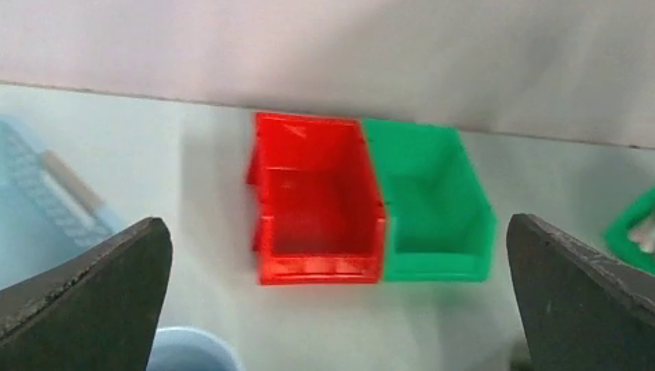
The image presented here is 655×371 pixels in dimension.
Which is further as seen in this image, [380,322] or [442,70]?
[442,70]

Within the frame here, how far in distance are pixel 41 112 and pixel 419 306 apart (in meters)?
0.466

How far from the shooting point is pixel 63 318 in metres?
0.096

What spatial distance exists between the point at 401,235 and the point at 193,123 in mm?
282

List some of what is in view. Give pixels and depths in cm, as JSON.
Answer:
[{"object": "red box", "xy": [314, 203], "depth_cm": 66.2}, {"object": "green box", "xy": [423, 198], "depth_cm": 70.9}]

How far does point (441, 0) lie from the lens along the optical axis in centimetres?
68.4

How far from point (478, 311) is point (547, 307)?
0.525 m

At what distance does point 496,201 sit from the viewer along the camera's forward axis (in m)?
0.747

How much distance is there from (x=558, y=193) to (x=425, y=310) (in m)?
0.306

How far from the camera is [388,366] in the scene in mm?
555

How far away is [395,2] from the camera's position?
67.6cm

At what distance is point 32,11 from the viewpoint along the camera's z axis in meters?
0.626

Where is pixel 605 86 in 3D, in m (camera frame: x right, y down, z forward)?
(0.397, -0.141, 0.819)

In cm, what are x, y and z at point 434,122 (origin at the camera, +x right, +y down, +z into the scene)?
(15.2, -9.0, 82.7)

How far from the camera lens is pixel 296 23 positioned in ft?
2.234

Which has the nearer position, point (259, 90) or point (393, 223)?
point (393, 223)

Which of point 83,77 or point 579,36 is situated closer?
point 83,77

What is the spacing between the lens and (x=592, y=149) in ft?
2.905
